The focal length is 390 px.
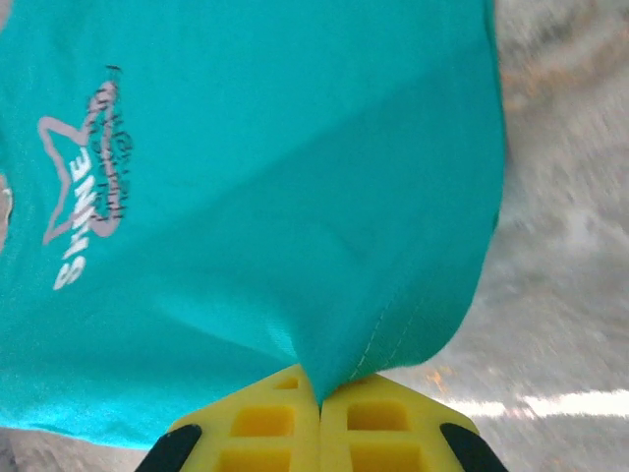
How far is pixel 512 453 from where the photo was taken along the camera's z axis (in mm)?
183

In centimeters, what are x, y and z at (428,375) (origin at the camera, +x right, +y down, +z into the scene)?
(5.9, 7.3, 20.2)

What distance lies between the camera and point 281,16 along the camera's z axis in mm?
215

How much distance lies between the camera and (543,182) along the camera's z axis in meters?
0.16

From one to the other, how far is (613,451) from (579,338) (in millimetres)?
49

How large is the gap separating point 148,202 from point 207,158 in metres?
0.07

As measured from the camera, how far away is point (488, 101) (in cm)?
16.8

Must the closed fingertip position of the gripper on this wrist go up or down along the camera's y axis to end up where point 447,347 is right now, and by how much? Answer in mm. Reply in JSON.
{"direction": "down", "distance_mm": 21}

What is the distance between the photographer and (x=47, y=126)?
1.246 ft

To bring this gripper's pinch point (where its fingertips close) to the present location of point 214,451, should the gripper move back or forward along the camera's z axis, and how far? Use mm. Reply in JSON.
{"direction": "back", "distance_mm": 35}

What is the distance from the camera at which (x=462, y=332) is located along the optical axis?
0.620 ft

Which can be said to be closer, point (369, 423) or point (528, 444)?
point (369, 423)

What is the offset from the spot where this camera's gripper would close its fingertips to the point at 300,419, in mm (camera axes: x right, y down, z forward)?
(-4, -3, -27)

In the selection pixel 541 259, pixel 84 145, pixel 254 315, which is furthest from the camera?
pixel 84 145

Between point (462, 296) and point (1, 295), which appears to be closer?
point (462, 296)

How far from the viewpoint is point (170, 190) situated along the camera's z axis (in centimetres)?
28.0

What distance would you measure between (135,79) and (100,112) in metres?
0.06

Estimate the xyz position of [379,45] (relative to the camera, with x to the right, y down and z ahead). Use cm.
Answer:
(3.1, -9.4, 18.7)

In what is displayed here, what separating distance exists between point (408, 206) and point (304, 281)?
0.07 meters

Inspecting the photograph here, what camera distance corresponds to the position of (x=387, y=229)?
190mm

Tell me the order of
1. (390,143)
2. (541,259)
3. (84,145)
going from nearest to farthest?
(541,259), (390,143), (84,145)

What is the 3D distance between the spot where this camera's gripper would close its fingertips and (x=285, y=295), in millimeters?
122

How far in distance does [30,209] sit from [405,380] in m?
0.42

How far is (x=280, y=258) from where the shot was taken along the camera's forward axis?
0.22m

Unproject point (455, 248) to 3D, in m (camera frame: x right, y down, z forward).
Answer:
(0.065, 0.006, 0.179)

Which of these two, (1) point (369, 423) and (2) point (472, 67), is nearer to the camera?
(1) point (369, 423)

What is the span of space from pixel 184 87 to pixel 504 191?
0.714 feet
